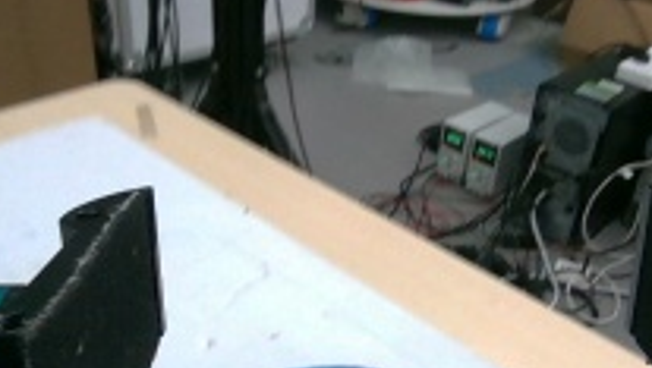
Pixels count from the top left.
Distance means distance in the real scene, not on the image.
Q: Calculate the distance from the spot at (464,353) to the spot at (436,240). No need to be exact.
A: 1254 mm
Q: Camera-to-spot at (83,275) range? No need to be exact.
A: 77 mm
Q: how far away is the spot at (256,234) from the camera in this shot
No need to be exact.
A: 430 mm
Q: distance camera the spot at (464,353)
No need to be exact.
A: 347 mm
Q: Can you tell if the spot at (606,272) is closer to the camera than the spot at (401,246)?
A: no
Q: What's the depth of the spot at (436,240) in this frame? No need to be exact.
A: 1586 mm
